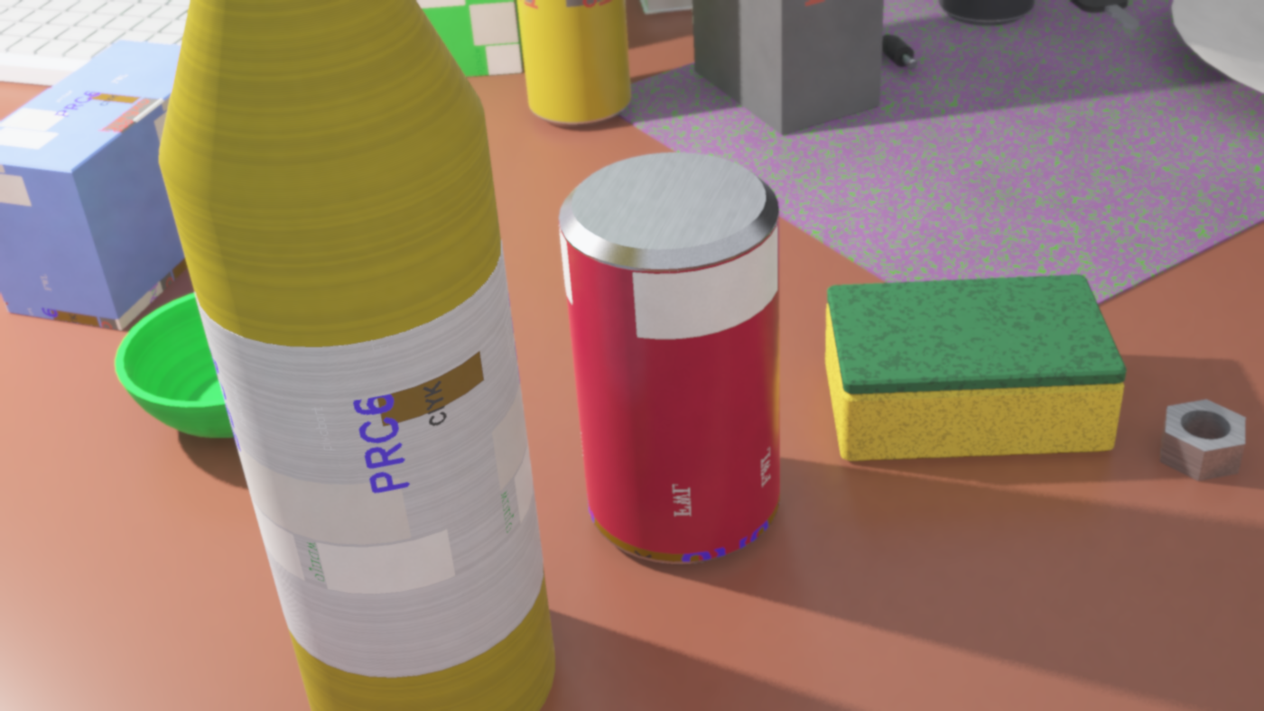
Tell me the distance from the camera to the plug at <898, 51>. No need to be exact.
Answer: about 78 cm
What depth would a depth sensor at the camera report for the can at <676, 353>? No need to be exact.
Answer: about 43 cm
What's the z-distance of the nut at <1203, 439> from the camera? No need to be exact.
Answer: about 50 cm
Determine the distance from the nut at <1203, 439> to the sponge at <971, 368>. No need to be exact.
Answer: about 8 cm
